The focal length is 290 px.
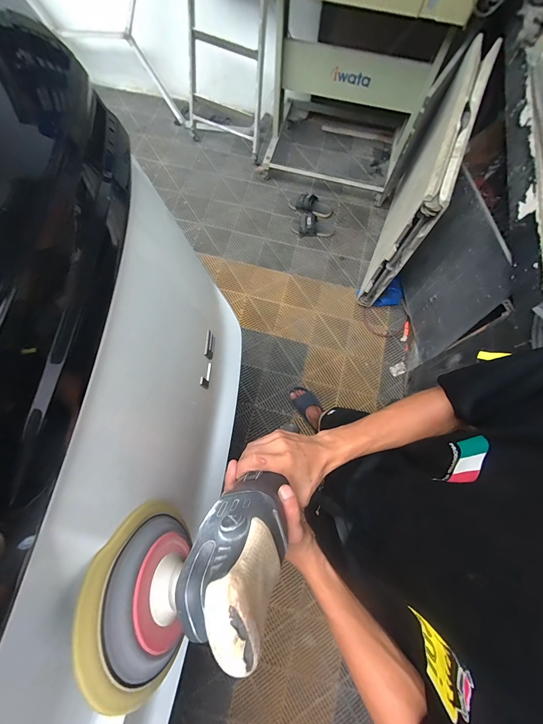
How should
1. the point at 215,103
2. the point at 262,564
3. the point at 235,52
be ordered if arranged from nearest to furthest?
the point at 262,564 → the point at 235,52 → the point at 215,103

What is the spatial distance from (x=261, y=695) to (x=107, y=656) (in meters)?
1.339

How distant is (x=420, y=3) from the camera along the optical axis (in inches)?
39.11

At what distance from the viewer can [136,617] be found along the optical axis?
237 millimetres

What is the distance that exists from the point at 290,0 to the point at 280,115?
0.446 metres

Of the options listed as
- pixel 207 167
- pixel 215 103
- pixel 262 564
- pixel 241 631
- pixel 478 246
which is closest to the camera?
pixel 241 631

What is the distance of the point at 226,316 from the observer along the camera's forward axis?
0.549 m

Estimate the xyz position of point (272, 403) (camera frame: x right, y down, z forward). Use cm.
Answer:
(0.5, 20.2, 142.4)

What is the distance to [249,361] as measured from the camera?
4.917 ft

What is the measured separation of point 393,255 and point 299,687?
1.668 meters

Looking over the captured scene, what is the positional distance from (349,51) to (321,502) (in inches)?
71.74

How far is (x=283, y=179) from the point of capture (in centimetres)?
174.4

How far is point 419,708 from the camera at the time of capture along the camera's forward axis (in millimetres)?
307

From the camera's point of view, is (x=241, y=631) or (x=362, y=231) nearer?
(x=241, y=631)

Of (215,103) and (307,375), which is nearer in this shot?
(307,375)

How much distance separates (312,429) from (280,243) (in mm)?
1053

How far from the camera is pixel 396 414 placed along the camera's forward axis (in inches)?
17.49

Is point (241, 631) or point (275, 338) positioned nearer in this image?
point (241, 631)

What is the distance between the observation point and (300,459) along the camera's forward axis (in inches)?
15.74

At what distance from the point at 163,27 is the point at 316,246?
1249 mm

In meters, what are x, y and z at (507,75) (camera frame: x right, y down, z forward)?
(0.774, -0.940, 0.965)

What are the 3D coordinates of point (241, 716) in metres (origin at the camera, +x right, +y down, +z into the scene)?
(-0.108, 1.291, 1.073)

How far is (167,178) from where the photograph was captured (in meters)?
1.737
